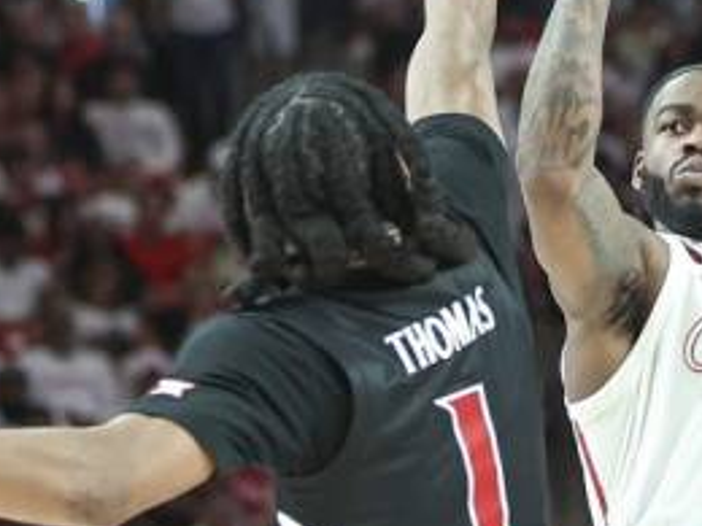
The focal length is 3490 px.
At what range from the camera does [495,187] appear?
17.3 ft

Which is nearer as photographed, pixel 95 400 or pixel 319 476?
pixel 319 476

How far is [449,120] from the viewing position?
5349mm

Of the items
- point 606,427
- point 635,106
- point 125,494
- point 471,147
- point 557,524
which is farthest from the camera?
point 635,106

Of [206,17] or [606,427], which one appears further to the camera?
[206,17]

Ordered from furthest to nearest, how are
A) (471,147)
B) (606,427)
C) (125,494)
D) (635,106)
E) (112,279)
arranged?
1. (635,106)
2. (112,279)
3. (606,427)
4. (471,147)
5. (125,494)

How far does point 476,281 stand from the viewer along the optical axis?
16.6 feet

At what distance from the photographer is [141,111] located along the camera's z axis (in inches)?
763

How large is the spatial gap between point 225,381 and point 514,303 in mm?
587

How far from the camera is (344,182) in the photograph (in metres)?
4.82

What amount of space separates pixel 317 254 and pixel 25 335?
38.4ft

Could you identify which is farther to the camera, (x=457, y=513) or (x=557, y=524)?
(x=557, y=524)

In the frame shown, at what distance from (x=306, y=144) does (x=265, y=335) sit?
0.27 metres

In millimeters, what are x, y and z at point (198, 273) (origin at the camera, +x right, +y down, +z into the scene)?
(-755, 54, 17392)

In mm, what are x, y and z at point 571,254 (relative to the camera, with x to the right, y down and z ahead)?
(388, -15, 6150)

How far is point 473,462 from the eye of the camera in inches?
195

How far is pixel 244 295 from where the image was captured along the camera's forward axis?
488 centimetres

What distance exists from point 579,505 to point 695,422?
357 inches

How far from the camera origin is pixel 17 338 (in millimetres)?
16342

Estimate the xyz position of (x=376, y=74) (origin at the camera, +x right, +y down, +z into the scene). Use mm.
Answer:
(148, -1087, 20130)

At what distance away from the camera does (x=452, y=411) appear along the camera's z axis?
4.92 m

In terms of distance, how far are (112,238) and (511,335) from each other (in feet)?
41.4

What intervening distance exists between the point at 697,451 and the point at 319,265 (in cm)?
163
